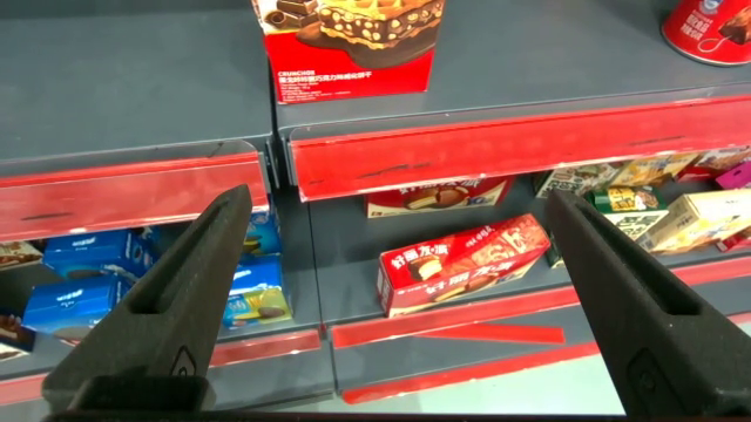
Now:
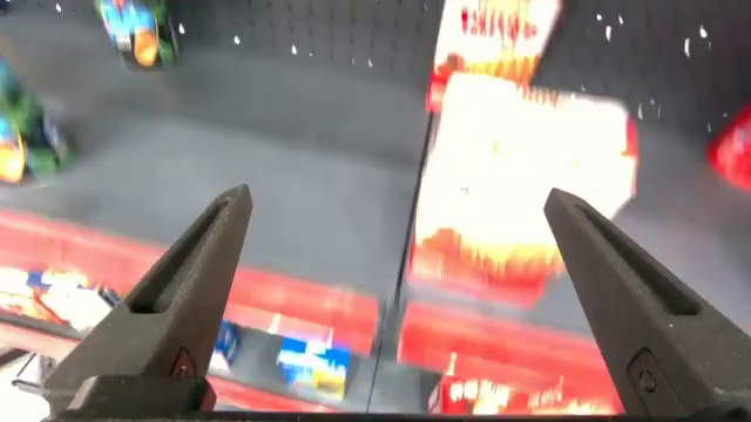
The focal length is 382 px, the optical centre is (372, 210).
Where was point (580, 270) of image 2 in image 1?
on the gripper
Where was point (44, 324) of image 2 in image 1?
out of view
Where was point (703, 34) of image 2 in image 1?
out of view
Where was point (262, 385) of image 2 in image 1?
hidden
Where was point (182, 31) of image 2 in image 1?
out of view
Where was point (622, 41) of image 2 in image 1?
out of view
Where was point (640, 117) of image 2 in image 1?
out of view
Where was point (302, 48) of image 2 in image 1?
out of view
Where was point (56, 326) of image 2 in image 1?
out of view
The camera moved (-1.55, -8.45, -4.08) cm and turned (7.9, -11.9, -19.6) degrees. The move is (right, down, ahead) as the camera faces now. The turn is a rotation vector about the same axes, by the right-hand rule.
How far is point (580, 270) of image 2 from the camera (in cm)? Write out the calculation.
In image 1: it moves with the camera, so can't triangulate
Depth: about 10.4 cm
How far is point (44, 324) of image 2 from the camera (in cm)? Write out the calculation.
In image 1: out of view, so can't triangulate
Depth: about 60.3 cm
